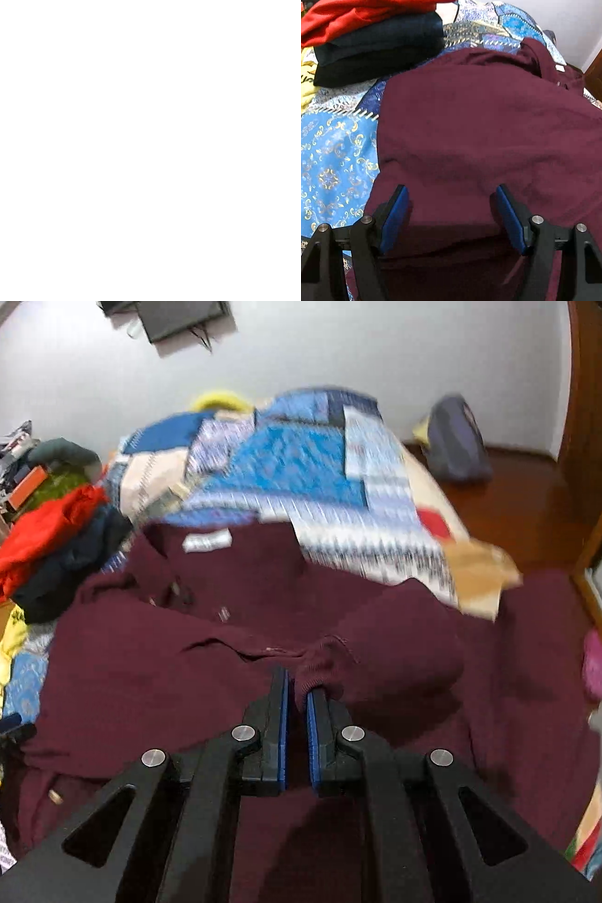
Query: Figure out whether the spot at pixel (x=542, y=27) or the spot at pixel (x=322, y=108) is nearer the camera.
Result: the spot at pixel (x=322, y=108)
Query: Let me know the depth of the patchwork bedspread at pixel (x=326, y=161).
Result: 6.6 inches
Query: For this image, determine the depth of the maroon garment at pixel (x=491, y=135).
Result: 6.1 inches
